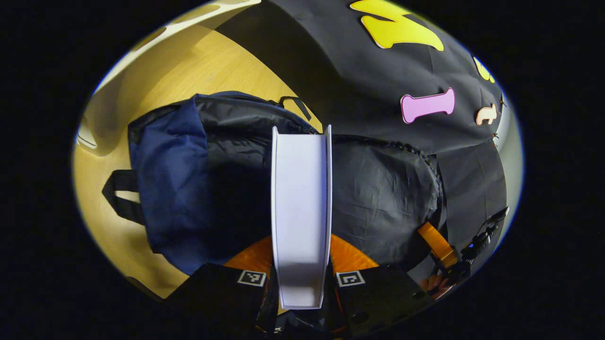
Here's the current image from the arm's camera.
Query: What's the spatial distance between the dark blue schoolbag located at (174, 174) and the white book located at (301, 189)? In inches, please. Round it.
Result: 6 inches.
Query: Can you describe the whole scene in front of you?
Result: A dark blue and black bag lies open on a light wooden-looking surface, with a white, book-like object upright in front of it. Behind it is black material with yellow, pink and pale orange shapes on it. Parts of a gripper with orange pieces and black-and-white square markers show at the bottom.
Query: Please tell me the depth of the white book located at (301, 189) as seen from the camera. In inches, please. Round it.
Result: 4 inches.
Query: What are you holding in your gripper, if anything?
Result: I appear to be holding a white, book-like object between my fingers.
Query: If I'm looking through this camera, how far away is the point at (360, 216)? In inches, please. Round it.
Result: 7 inches.
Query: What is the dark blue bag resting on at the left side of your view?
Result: It is resting on a light wooden-looking surface.
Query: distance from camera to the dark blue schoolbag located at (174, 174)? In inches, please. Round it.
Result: 5 inches.
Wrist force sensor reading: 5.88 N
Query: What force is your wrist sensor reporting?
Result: 5.88 N
